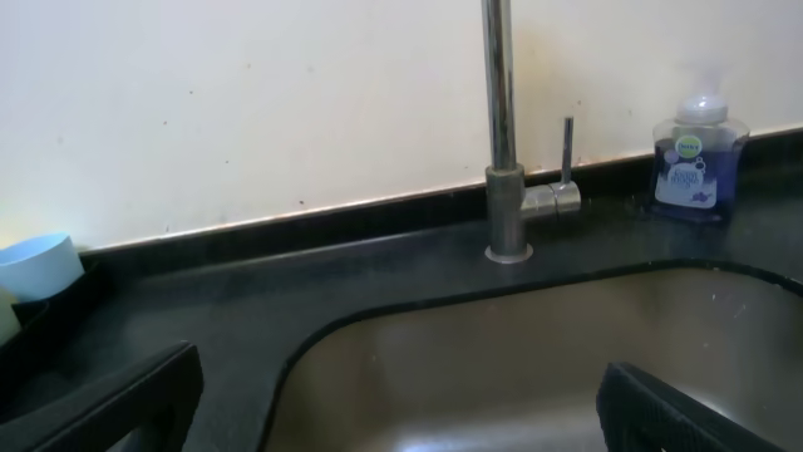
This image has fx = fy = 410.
Input: The faucet at <498, 126> is to the right of the end effector, true? (Y/N)
Output: Y.
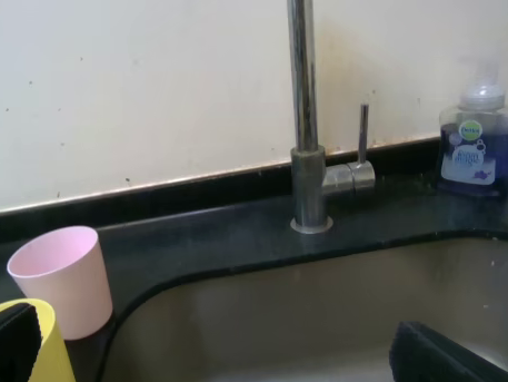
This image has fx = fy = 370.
Input: The tap at <305, 111> is to the right of the end effector, true? (Y/N)
Output: Y.
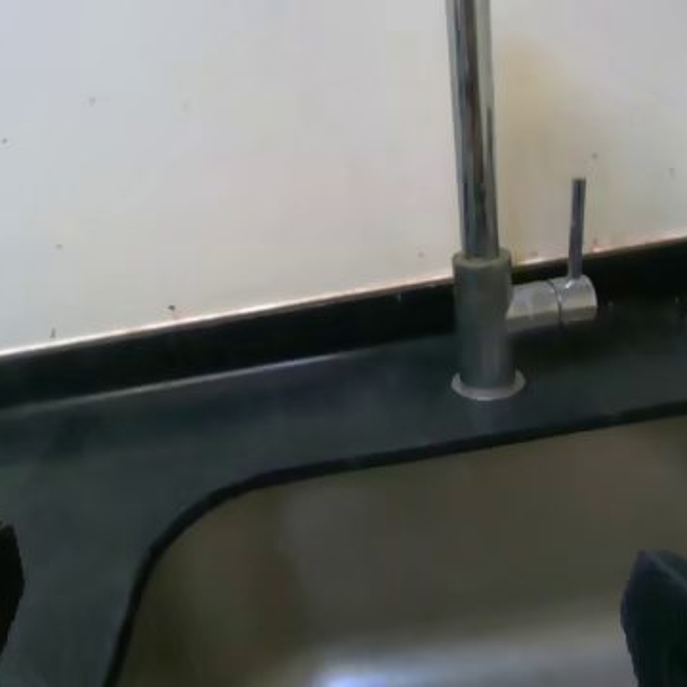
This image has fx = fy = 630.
Input: The faucet at <476, 212> is to the right of the end effector, true? (Y/N)
Output: Y.
